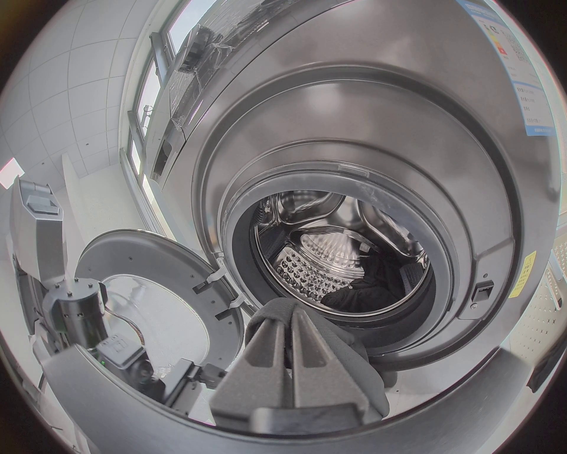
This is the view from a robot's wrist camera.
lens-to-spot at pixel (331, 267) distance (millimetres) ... 534
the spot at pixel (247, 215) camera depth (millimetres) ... 214
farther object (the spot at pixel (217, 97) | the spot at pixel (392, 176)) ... spot at pixel (217, 97)
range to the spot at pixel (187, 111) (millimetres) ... 135
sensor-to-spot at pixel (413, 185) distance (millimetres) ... 85
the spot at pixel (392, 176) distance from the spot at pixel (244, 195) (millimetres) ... 140
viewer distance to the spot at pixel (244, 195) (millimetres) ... 166
